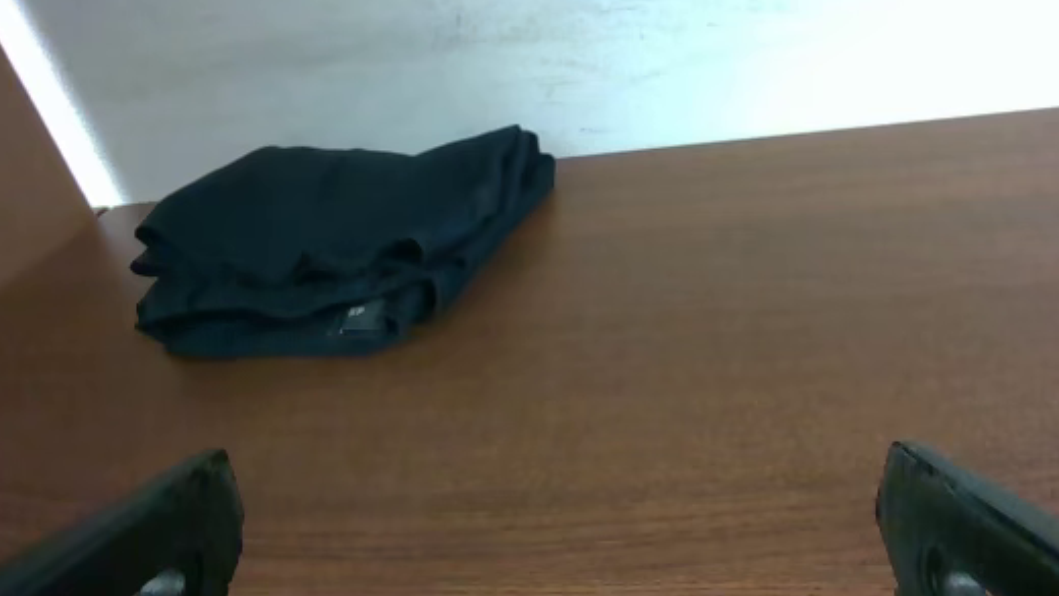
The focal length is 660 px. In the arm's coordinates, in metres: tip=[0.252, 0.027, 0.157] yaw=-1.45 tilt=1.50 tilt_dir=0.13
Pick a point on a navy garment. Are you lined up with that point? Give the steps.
Navy garment: pixel (320, 245)
Going straight down, the gripper lands: below the image
Offset right in the image ≈ -0.197 m
Offset up in the image ≈ 0.346 m
Image right, in the arm's axes = (cos(yaw), sin(yaw)) = (cos(-1.45), sin(-1.45)) = (0.121, -0.993)
Image up, in the arm's axes = (-sin(yaw), cos(yaw)) = (0.993, 0.121)
Move = offset right × image right + offset up × image up = -0.197 × (0.121, -0.993) + 0.346 × (0.993, 0.121) = (0.320, 0.237) m
Target = tip + move = (0.252, 0.027) + (0.320, 0.237) = (0.572, 0.264) m
Distance to move = √(0.320² + 0.237²) = 0.398 m
Lined up (within 0.02 m)? 0.398 ≥ 0.02, so no
